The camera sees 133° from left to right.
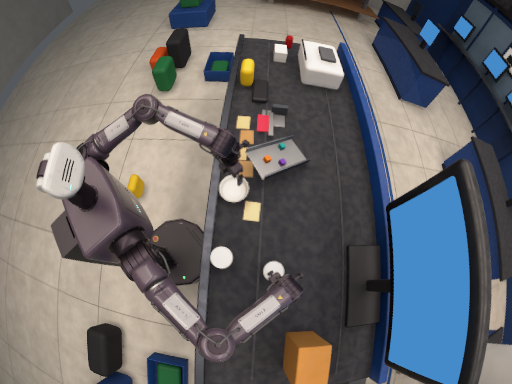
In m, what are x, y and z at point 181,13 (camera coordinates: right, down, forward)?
(-1.272, -3.048, 2.751)

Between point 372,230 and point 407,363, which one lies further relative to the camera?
point 372,230

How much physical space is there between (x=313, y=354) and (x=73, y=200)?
946mm

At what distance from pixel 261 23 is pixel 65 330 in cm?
530.0

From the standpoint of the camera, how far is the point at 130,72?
2.58 m

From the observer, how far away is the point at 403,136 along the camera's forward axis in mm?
2452

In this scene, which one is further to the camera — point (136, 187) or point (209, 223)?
point (136, 187)

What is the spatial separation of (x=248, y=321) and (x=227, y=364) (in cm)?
60.2

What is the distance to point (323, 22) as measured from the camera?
344.5 centimetres

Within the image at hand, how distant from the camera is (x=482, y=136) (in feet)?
8.49

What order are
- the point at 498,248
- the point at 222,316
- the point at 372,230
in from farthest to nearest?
1. the point at 498,248
2. the point at 372,230
3. the point at 222,316

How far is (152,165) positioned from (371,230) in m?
2.01

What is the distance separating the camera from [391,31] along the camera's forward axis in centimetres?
258.7

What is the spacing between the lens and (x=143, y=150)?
212.0 cm

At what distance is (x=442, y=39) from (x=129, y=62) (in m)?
6.70

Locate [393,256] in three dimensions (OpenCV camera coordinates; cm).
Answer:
(56.9, 26.7, 76.4)

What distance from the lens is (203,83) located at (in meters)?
2.51

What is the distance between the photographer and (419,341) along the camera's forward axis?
1.585ft

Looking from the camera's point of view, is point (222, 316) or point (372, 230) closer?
point (222, 316)

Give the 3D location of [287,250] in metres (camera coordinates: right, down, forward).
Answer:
(0.157, 0.291, 1.066)

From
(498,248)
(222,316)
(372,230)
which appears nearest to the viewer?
(222,316)

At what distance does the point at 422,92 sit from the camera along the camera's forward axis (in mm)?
2413

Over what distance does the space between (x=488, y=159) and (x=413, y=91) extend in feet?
4.83
